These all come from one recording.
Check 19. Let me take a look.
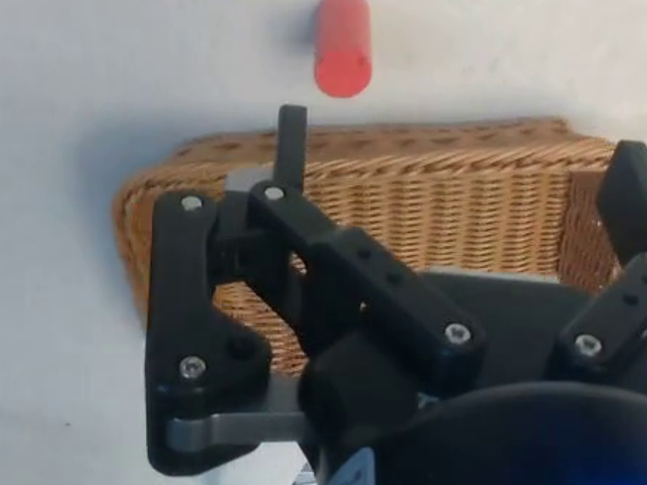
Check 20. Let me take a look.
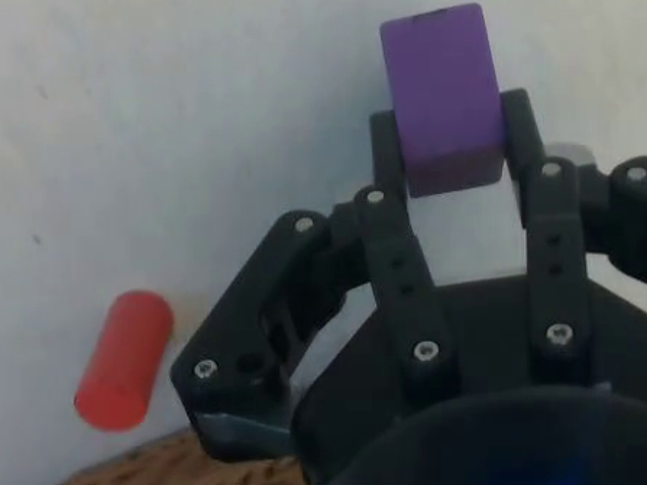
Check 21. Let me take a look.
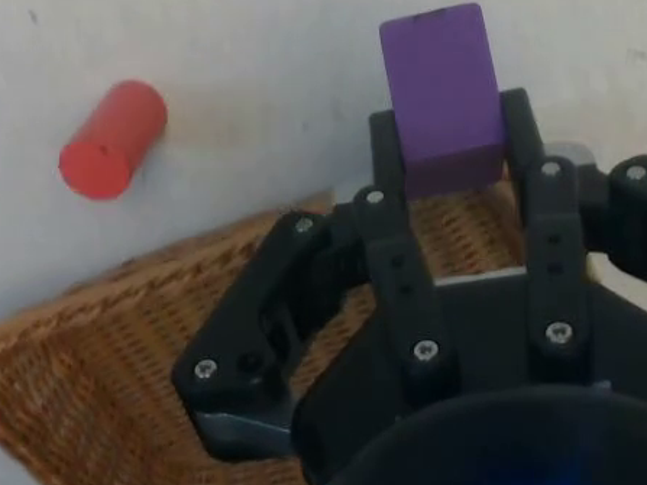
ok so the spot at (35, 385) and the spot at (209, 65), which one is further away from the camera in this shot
The spot at (35, 385)
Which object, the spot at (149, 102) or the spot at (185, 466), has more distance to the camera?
The spot at (185, 466)
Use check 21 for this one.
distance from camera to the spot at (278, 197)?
16.7 inches
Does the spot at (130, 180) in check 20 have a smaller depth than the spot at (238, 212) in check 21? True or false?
True
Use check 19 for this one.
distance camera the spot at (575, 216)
21.6 inches
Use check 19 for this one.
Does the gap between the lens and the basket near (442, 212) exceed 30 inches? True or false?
False
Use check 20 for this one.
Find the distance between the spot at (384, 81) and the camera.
13.3 inches
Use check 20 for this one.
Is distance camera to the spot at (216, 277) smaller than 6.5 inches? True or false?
False
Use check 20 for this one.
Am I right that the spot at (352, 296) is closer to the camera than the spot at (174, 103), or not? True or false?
False
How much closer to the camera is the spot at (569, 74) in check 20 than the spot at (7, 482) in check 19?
17.1 inches
